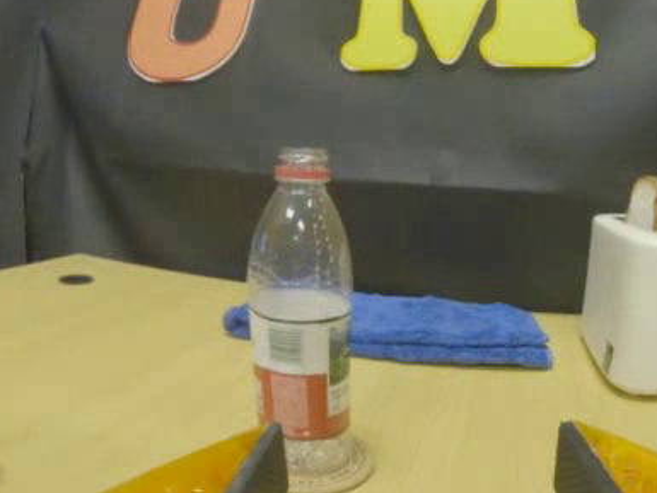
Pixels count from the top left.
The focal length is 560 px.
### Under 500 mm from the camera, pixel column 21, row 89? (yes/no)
No

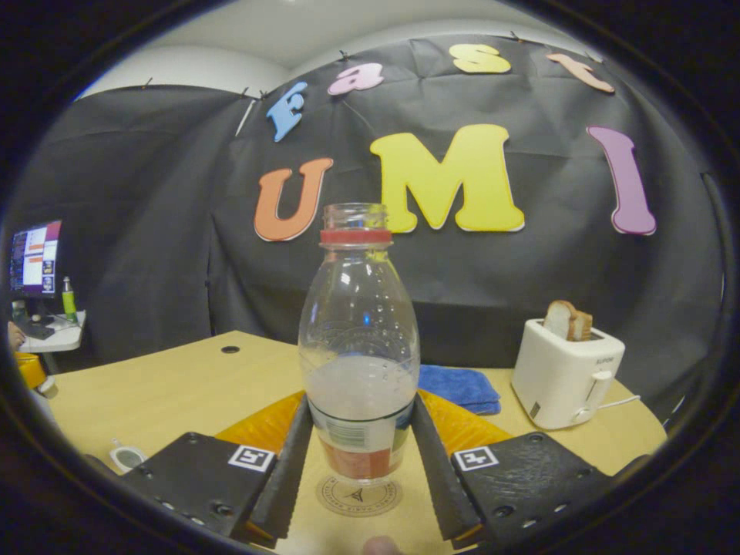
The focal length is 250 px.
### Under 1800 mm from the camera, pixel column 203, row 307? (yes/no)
Yes

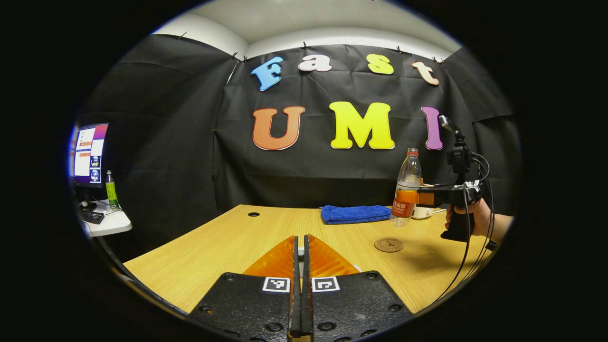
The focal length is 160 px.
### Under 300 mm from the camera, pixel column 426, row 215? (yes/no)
No

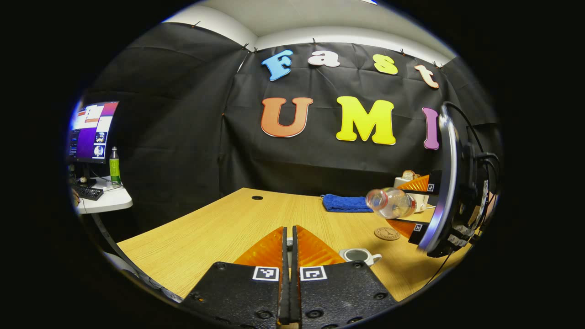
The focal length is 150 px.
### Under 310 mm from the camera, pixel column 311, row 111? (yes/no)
No

